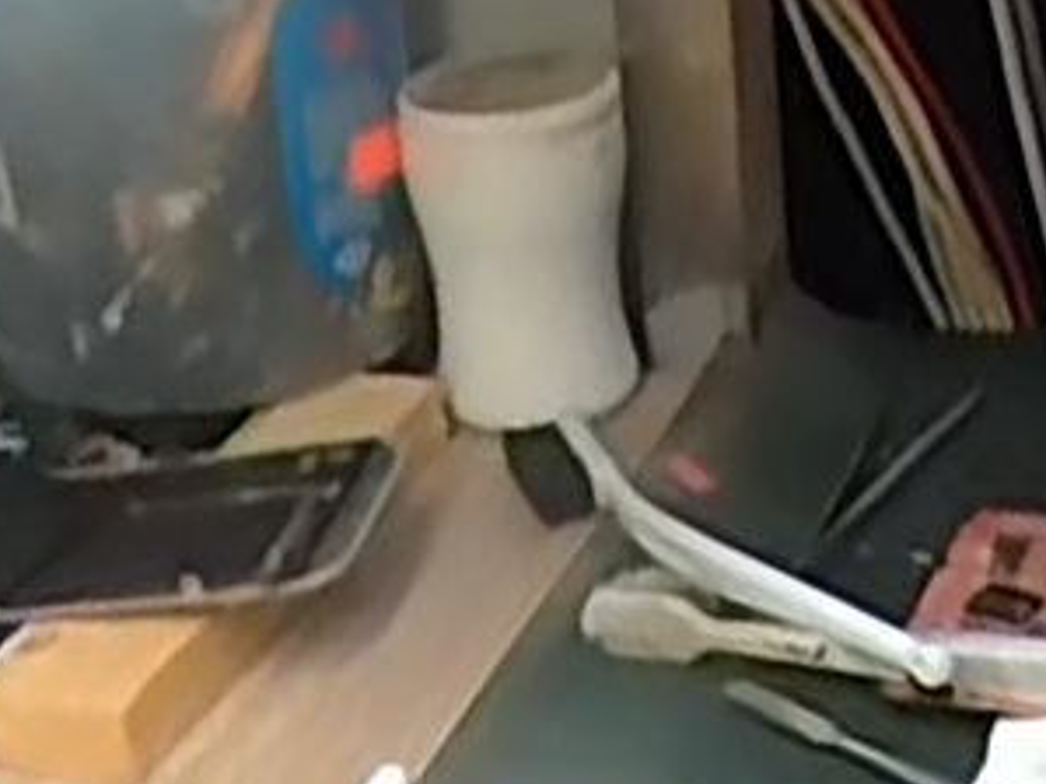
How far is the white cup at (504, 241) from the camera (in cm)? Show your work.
Edge pixels: (504, 55), (540, 427)
Actual span: about 9.2 cm
Span in pixels = sqrt((540 - 504)^2 + (427 - 55)^2) = 374 px
Focal length: about 2480 px
Depth = focal length * actual span / span in pixels = 2480 * 9.2 / 374 = 61.0 cm
